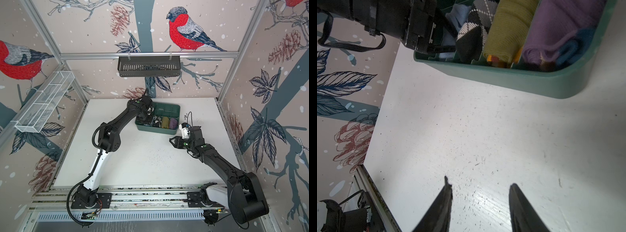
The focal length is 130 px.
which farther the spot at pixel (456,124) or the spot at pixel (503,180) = The spot at pixel (456,124).
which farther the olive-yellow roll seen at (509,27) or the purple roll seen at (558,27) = The olive-yellow roll.
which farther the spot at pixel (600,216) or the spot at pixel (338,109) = The spot at pixel (338,109).
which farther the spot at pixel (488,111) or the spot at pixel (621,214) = The spot at pixel (488,111).
